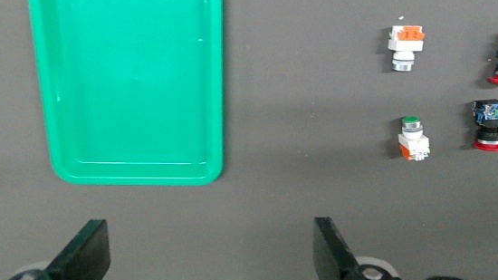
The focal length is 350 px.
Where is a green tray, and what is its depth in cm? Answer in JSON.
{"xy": [128, 68], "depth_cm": 52.7}
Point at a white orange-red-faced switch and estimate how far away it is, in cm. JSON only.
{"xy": [407, 45], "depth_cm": 49.1}
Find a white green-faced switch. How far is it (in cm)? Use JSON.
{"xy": [413, 140], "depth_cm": 52.3}
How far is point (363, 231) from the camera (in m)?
0.602
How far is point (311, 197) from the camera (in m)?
0.584
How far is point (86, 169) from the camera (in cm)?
55.6
